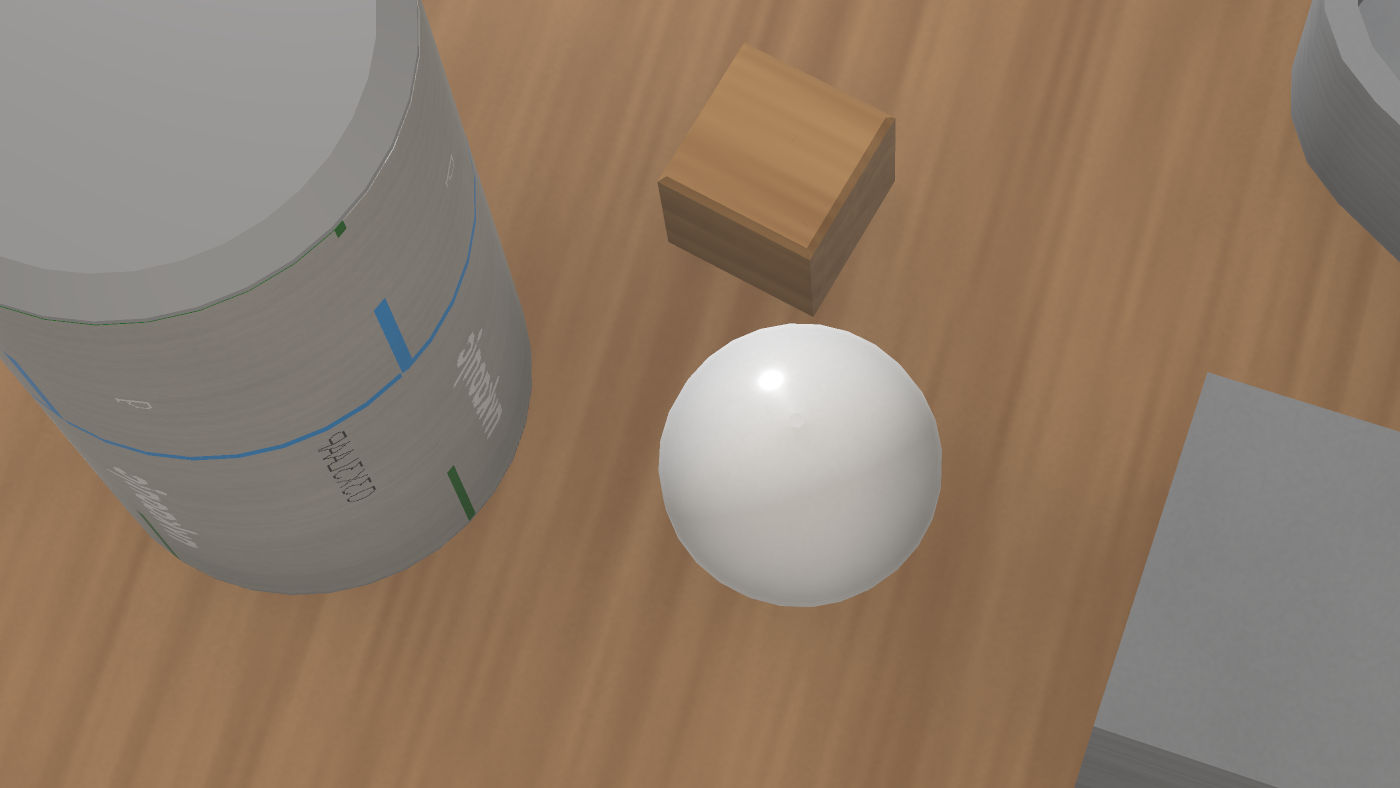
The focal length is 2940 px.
Give me the difference in range between the surface at (868, 11) and the surface at (1282, 608), the first being farther. Report lengths in meters.
0.086 m
Straight-line distance, the cube at pixel (778, 178) to the ball at pixel (800, 465), in meters?
0.050 m
Give the depth of the surface at (917, 662) relative to the camera. Report lengths in meters.
0.424 m
